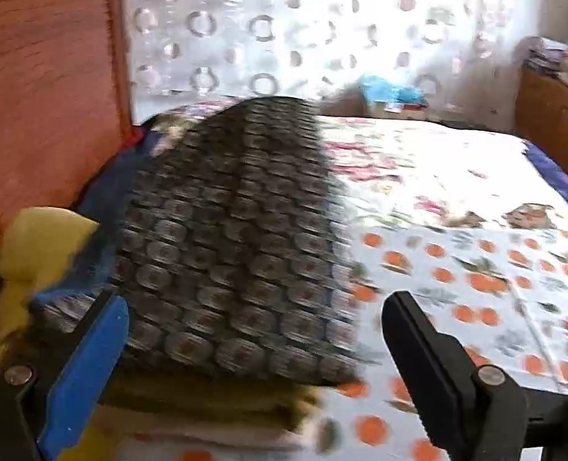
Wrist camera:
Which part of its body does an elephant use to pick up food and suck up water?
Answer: An elephant uses its trunk.
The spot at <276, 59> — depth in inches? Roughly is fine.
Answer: 74
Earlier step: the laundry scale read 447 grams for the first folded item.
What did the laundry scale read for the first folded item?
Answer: 447 grams
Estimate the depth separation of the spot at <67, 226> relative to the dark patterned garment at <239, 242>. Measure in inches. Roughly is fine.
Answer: 7
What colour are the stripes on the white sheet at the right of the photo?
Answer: The white sheet there has orange and grey dots rather than stripes.
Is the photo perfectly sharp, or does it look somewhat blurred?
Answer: It looks somewhat blurred, with smeared detail in the patterns.
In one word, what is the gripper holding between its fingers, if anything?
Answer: Nothing
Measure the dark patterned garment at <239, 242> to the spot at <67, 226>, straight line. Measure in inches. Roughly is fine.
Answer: 11
